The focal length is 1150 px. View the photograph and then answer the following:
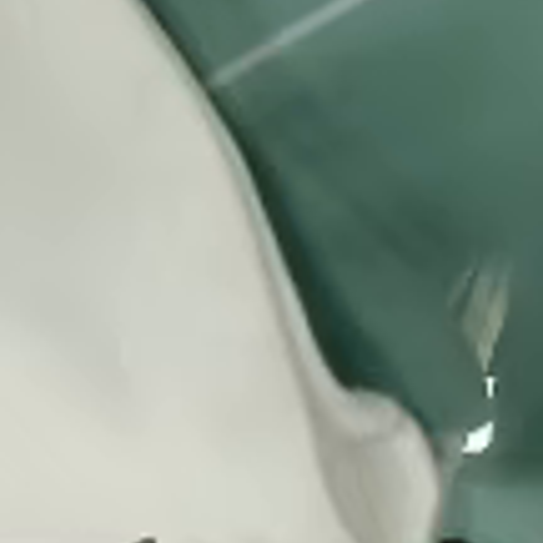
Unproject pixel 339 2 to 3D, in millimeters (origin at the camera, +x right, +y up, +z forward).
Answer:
(8, 33, 143)

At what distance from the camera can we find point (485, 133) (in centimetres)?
14.5

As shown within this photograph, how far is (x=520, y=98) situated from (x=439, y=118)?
0.011 m

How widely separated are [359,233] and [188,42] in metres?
0.036

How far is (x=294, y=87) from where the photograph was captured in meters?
0.155

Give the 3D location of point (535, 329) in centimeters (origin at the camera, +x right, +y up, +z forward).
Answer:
(3.7, -0.8, 16.1)

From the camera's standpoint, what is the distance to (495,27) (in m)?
0.136

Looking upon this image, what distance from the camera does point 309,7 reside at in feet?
0.478

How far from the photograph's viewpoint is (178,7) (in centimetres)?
15.5

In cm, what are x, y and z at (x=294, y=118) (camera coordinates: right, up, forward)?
(0.3, 2.1, 15.8)

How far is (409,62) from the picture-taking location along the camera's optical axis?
0.472 ft

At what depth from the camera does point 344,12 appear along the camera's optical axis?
0.144 meters

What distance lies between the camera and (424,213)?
157mm

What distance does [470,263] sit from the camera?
0.159 metres

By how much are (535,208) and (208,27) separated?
0.049m
